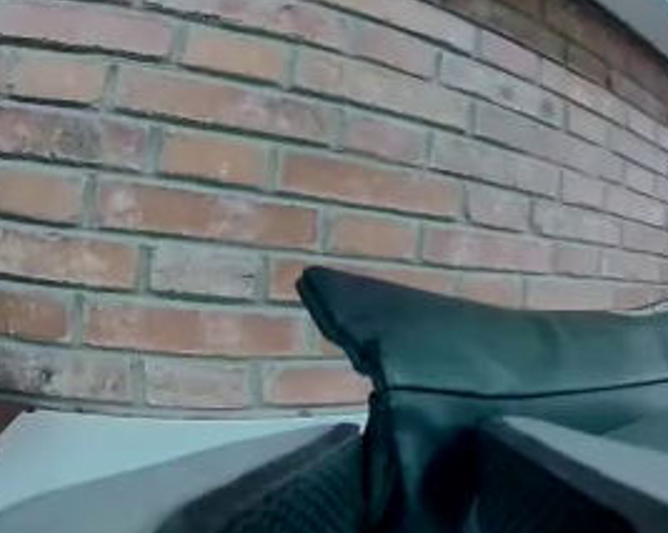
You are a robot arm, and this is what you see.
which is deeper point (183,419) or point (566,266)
point (566,266)

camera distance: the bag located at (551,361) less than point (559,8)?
yes

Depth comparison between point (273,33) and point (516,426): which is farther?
point (273,33)

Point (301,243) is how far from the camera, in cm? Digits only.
41.6

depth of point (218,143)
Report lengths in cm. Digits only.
38.4

